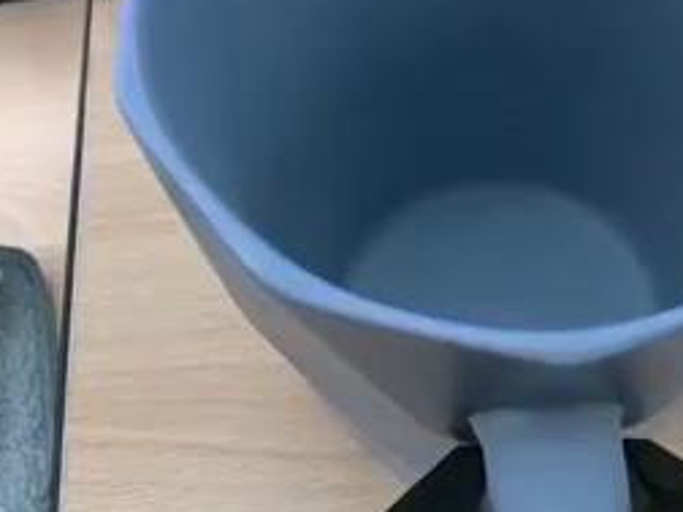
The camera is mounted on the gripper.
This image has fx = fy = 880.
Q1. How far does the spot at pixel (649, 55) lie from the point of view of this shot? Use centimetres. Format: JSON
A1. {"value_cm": 13.2}

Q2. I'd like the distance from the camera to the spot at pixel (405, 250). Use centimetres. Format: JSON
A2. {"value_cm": 17.2}

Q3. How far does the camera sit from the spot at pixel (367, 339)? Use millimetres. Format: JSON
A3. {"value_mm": 79}

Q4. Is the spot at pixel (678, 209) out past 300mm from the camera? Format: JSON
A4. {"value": false}

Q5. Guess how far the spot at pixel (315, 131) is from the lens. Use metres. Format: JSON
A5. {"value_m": 0.142}

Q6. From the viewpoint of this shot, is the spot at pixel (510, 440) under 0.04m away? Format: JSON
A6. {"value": false}

